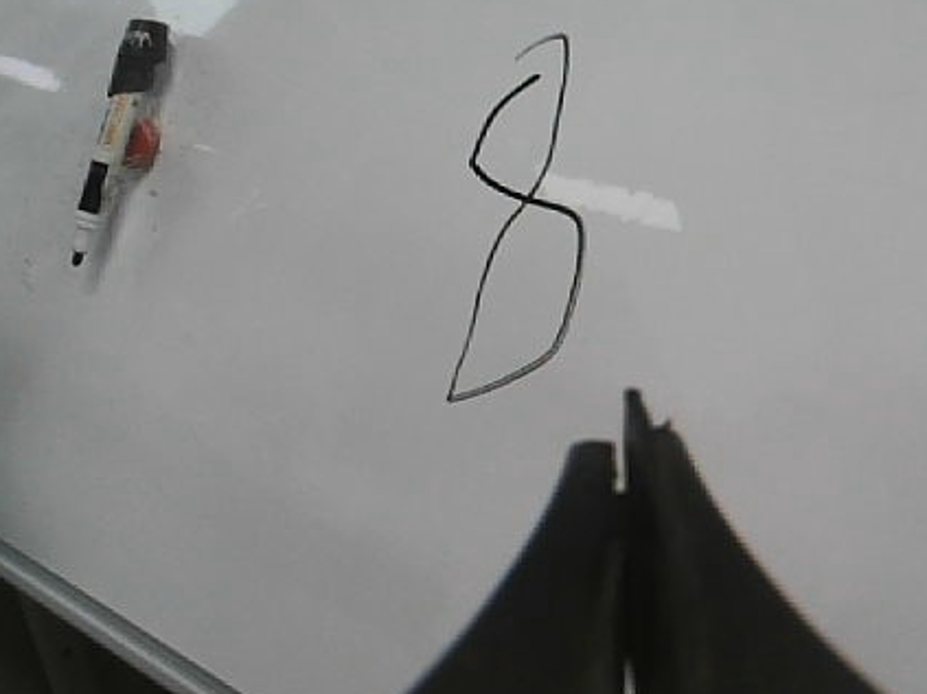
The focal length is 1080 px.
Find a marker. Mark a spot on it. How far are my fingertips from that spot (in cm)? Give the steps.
Where the fingertips would meet: pixel (638, 519), depth ≈ 11.7 cm
Marker: pixel (143, 51), depth ≈ 58.7 cm
Forward = object depth − fingertip depth = 58.7 − 11.7 = 47.0 cm
Right of the fingertips ≈ -25.5 cm
Down from the fingertips ≈ -12.5 cm
Distance = √(forward² + right² + down²) = √(47.0² + (-25.5)² + (-12.5)²) = 54.9 cm
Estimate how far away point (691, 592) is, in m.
0.083
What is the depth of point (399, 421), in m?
0.491
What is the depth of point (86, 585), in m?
0.574
